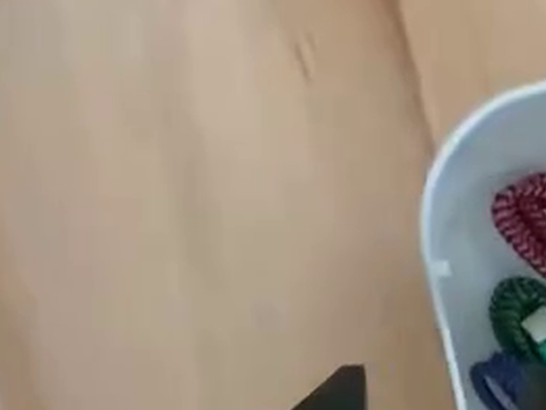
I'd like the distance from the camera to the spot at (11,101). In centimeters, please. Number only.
21.9

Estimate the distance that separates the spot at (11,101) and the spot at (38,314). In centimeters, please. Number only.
6.4

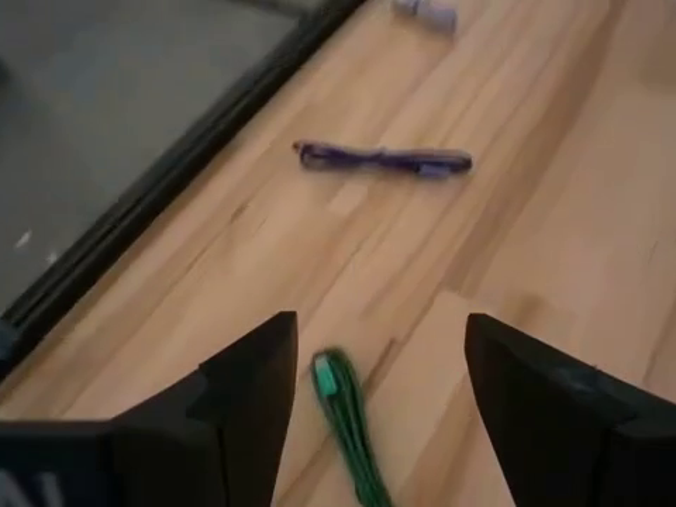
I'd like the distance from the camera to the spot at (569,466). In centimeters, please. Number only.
6.6

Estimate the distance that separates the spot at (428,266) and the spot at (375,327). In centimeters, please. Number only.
6.2

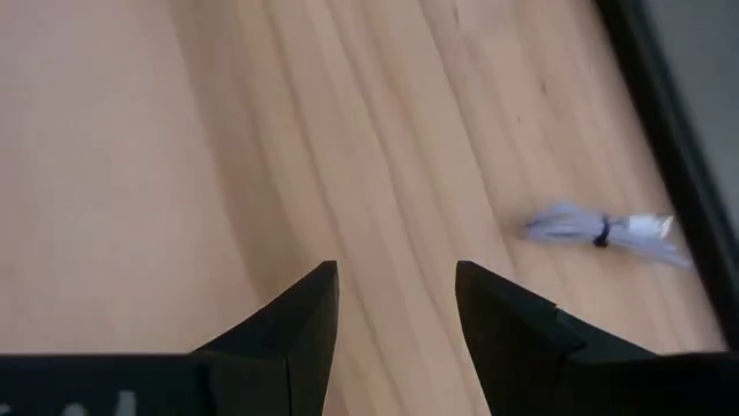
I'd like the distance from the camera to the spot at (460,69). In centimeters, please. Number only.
23.6

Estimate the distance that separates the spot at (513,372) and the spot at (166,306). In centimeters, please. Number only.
16.3

